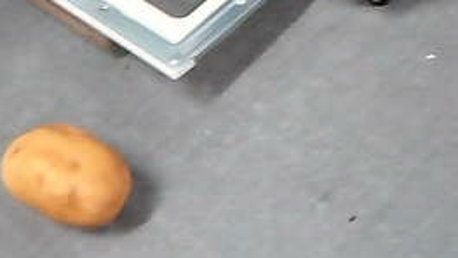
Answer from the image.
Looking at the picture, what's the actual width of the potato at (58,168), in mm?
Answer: 60
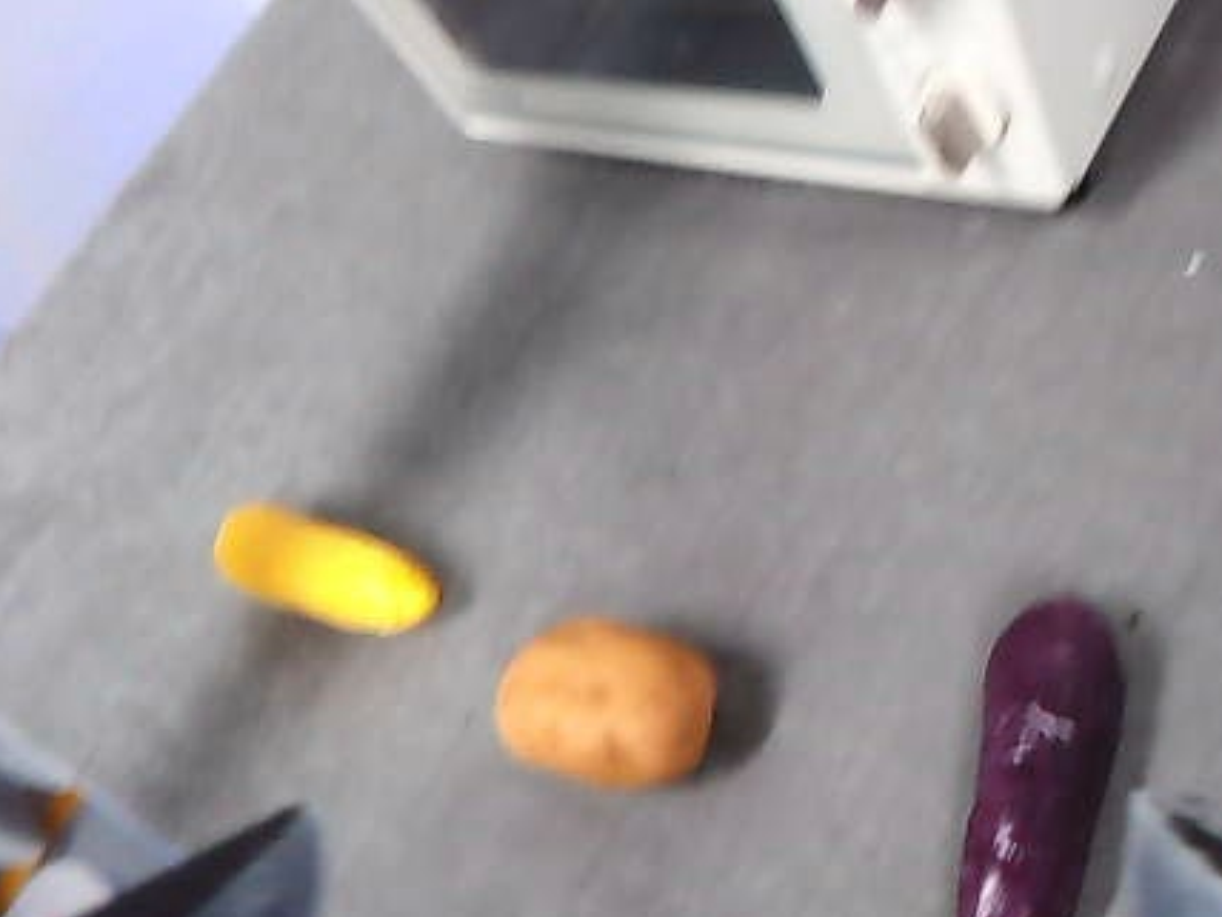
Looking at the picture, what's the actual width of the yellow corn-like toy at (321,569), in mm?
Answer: 43
